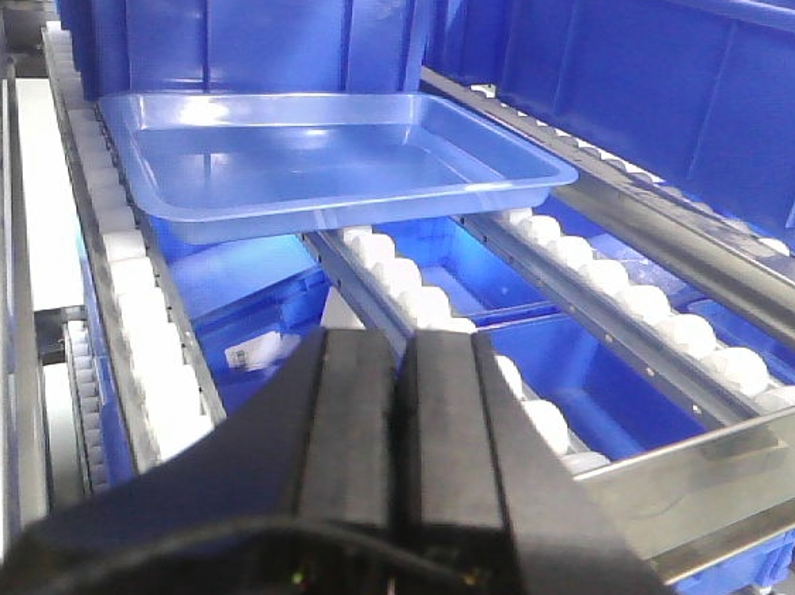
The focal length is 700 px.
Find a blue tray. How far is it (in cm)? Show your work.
Position in the image: (231, 167)
Edges: (123, 168), (572, 168)
Apparent size = 572 - 123 = 449 px
Real size ~ 35.2 cm
Depth = focal length * real size / apparent size = 700 * 35.2 / 449 = 54.9 cm
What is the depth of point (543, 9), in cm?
77.6
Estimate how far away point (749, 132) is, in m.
0.591
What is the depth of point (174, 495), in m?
0.070
